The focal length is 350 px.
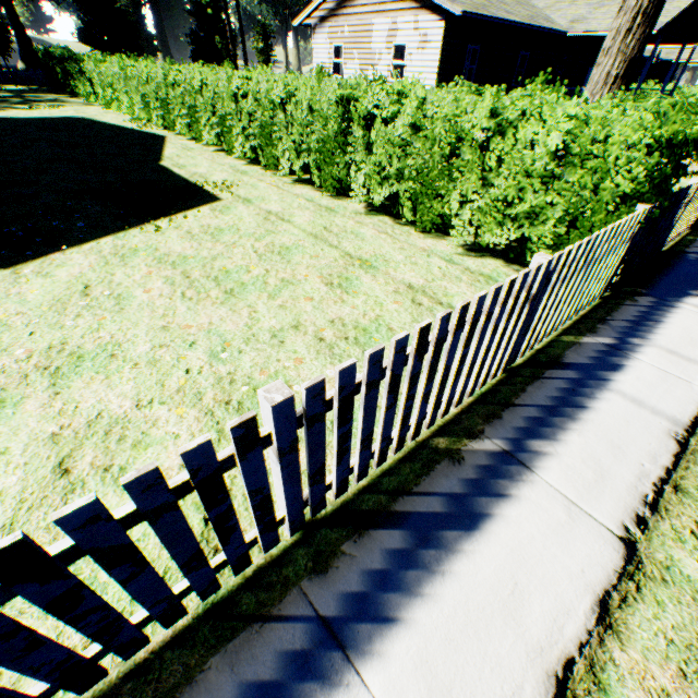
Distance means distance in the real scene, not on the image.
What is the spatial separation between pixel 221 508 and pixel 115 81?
78.4ft

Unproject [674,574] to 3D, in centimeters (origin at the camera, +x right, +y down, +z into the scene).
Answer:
(199, 137, 213)

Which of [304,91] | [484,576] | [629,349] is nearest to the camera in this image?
[484,576]

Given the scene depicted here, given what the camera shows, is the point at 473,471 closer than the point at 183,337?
Yes

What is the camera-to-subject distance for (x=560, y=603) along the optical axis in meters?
1.99

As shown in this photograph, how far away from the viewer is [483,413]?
3076 mm

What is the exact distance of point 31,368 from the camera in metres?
3.46

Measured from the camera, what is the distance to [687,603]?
201cm

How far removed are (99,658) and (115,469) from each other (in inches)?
50.5

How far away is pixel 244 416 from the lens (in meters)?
1.44

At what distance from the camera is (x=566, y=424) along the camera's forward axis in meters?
3.03

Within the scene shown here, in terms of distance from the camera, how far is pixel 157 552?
87.0 inches

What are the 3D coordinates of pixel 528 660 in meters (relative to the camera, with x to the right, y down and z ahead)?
(0.92, 1.60, 1.79)

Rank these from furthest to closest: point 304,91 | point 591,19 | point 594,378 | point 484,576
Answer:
point 591,19 → point 304,91 → point 594,378 → point 484,576

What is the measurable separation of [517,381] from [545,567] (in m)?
1.70

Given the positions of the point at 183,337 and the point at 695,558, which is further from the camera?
the point at 183,337

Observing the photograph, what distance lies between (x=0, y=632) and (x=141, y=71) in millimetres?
19695

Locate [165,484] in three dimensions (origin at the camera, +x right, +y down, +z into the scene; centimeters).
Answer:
(-69, 51, 132)

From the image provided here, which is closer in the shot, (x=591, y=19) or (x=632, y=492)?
(x=632, y=492)

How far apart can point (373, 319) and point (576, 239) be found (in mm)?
2834

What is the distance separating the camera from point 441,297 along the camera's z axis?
4.86 metres

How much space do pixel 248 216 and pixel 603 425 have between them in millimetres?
6818

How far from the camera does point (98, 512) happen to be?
1184mm
